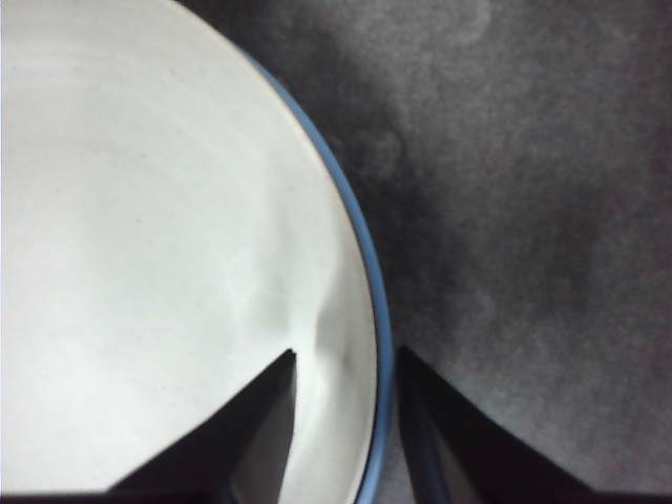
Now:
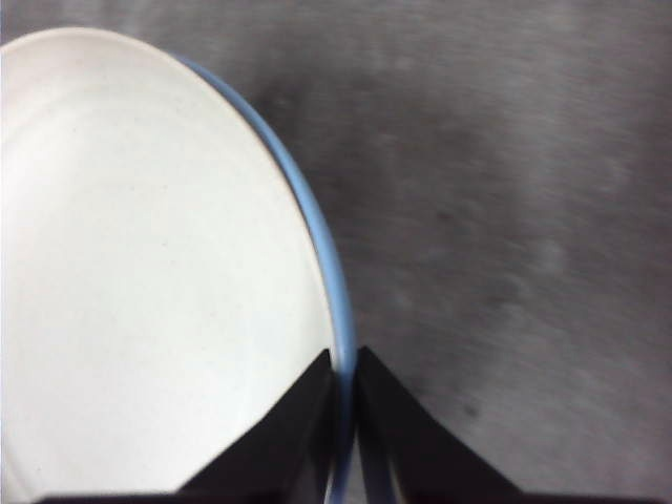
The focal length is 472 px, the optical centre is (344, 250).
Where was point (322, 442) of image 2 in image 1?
on the gripper
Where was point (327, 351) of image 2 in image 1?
on the gripper
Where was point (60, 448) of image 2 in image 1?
out of view
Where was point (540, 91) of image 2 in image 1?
out of view
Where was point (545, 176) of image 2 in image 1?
[363, 26]
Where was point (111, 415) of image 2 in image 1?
out of view
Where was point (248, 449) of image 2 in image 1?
on the gripper
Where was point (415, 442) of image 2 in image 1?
on the gripper
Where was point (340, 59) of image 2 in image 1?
out of view
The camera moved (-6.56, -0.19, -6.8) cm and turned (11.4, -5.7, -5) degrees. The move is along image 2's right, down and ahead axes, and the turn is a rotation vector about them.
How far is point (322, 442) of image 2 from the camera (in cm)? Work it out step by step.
Match in image 1: it moves with the camera, so can't triangulate
Estimated depth ≈ 9.4 cm
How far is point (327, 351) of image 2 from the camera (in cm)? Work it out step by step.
Match in image 1: it moves with the camera, so can't triangulate
Estimated depth ≈ 11.8 cm
